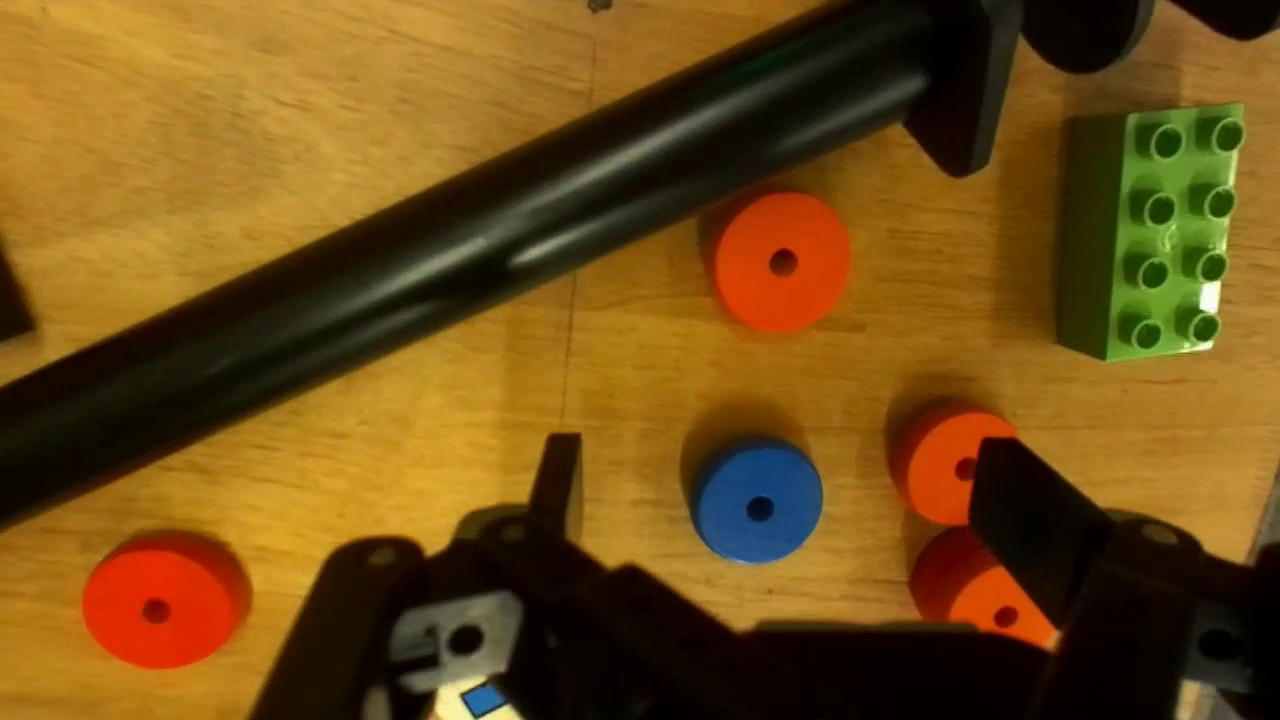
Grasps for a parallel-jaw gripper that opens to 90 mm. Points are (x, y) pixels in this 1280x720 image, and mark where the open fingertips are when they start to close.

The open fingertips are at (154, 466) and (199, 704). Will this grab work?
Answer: Yes

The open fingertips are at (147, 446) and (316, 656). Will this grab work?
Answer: No

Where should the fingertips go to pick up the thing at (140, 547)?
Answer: [[70, 530], [271, 648]]

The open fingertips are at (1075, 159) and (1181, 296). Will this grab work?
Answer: No

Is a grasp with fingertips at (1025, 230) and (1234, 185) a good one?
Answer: Yes

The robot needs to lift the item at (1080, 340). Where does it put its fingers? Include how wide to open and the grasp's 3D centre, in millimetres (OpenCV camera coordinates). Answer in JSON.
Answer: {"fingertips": [[992, 246], [1259, 235]], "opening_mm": 78, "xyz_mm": [131, -33, 198]}

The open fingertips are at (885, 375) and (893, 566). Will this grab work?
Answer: No

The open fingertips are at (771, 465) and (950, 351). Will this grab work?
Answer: No

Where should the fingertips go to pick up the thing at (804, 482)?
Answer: [[660, 541], [840, 438]]

